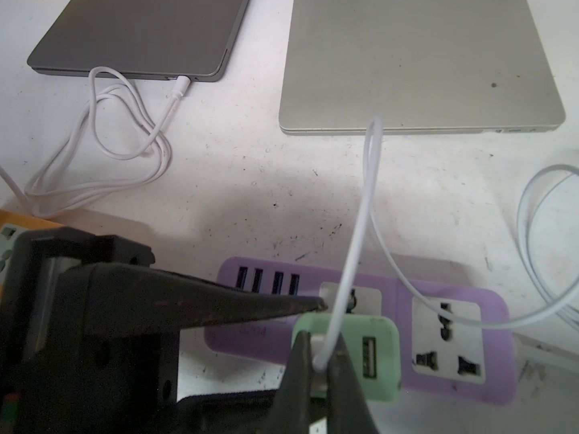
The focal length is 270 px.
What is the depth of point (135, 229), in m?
0.21
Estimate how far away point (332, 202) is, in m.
0.20
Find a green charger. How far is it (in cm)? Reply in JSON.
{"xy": [369, 332], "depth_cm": 9.3}
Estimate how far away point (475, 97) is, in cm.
20.9
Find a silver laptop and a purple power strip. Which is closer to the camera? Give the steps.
Silver laptop: pixel (415, 44), depth ≈ 23.4 cm
Purple power strip: pixel (265, 330), depth ≈ 14.2 cm
Compare the depths: 14.2 < 23.4
Answer: purple power strip
